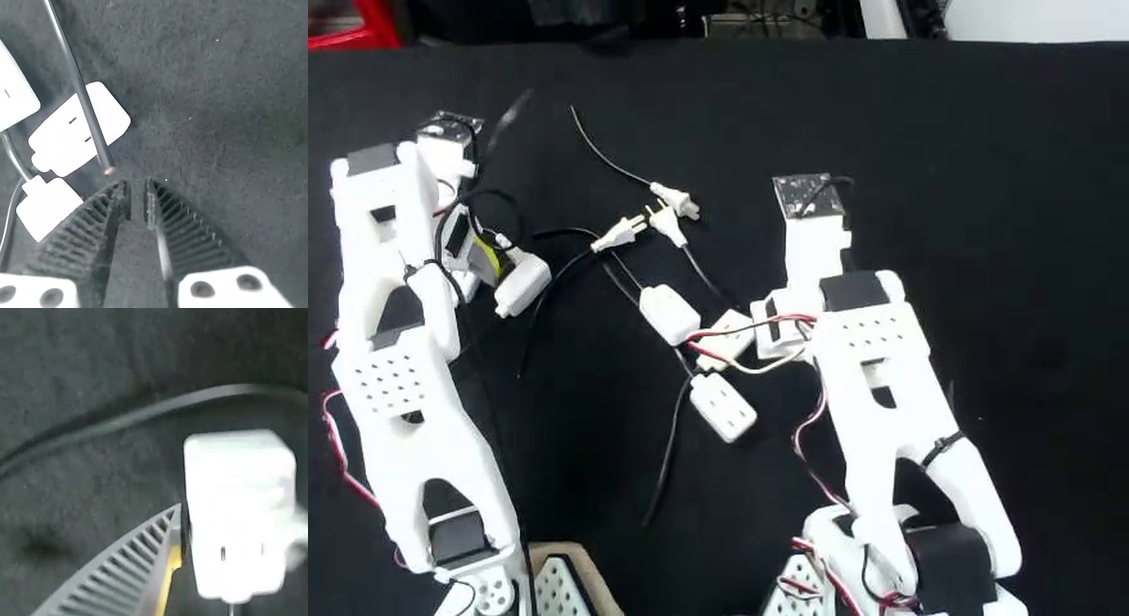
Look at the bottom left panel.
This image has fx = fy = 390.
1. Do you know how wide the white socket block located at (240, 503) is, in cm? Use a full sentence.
The span of the white socket block located at (240, 503) from edge to edge is 3 cm.
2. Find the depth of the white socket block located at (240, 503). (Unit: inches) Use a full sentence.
The camera sees the white socket block located at (240, 503) at a depth of 4 in.
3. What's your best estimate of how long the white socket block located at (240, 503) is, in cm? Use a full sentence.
At its longest, the white socket block located at (240, 503) measures roughly 5 cm.
